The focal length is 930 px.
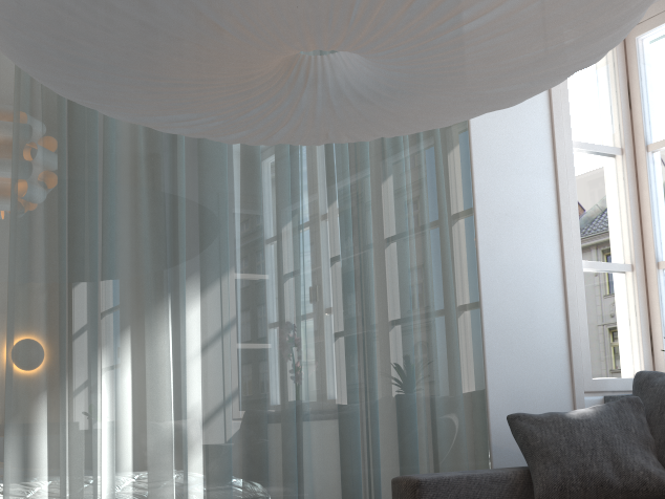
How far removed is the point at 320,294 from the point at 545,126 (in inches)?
54.1

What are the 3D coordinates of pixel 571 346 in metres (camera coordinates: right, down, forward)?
(0.98, 0.40, 3.83)

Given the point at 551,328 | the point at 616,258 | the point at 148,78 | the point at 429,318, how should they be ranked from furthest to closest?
the point at 616,258
the point at 551,328
the point at 429,318
the point at 148,78

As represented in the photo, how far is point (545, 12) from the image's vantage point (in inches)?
70.2

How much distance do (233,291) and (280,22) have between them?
1514mm

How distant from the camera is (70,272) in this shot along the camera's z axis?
2826mm

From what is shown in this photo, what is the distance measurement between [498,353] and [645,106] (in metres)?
20.4

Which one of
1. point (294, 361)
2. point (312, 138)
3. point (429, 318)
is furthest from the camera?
point (429, 318)

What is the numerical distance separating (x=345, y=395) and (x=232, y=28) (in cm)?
179

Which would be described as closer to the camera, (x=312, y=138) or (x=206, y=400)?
(x=312, y=138)

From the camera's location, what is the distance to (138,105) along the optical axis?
2111mm

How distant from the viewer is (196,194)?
10.2 ft

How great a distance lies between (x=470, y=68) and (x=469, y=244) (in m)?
1.75

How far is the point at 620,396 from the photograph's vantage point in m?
3.81

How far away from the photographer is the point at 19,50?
1.93 m

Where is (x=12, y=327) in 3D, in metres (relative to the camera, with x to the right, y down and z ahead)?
(-0.94, 0.23, 2.70)

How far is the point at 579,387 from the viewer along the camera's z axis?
12.5ft

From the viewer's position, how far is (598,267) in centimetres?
402

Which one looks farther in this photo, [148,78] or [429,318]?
[429,318]

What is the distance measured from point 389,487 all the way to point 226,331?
0.83 metres

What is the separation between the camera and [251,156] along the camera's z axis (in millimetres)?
3230

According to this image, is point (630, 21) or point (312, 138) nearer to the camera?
point (630, 21)

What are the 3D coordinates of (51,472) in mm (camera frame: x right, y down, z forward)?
(-826, 656, 2679)
